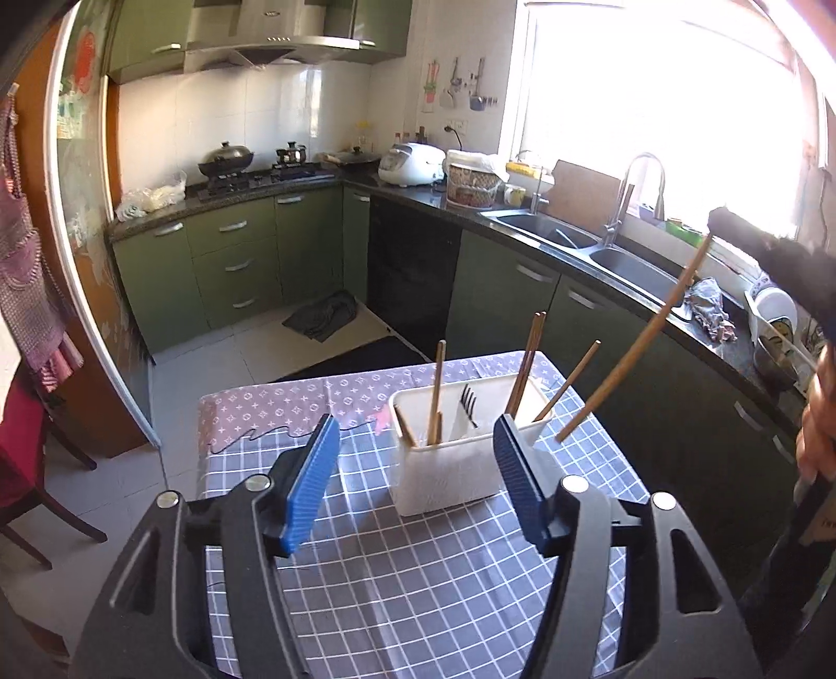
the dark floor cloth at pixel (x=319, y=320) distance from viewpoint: 72 in
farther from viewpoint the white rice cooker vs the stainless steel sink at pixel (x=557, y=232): the white rice cooker
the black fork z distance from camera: 11 in
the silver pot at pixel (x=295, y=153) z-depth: 60 in
